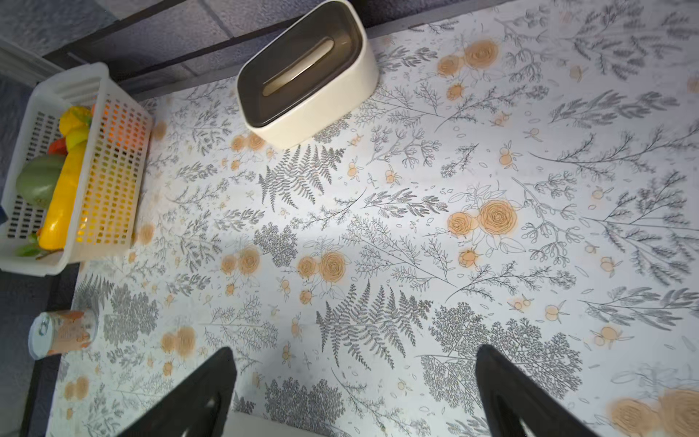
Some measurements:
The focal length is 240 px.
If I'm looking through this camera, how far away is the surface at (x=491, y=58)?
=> 31.9 cm.
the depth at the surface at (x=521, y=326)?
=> 26.4 cm.
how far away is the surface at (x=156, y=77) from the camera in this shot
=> 53.1 cm.
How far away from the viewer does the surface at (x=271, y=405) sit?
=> 34.2 cm.
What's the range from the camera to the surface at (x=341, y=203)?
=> 35.7 cm.
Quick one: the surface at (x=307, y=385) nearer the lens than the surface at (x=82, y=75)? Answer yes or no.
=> Yes.
